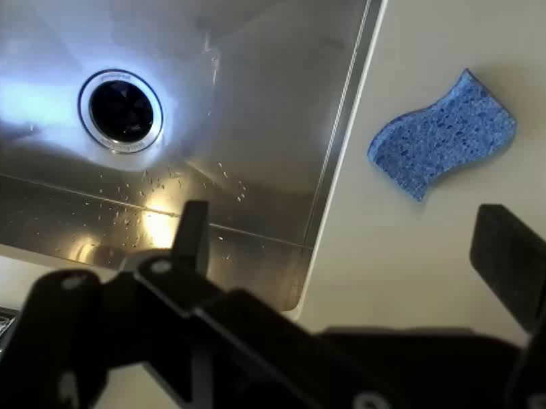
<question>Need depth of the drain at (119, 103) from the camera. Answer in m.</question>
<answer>Approximately 0.664 m.</answer>
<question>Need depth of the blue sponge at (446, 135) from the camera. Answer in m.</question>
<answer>Approximately 0.424 m.</answer>
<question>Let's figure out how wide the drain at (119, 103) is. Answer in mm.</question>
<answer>Just about 116 mm.</answer>
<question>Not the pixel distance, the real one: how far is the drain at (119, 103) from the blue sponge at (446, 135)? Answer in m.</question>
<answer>Somewhere around 0.422 m.</answer>
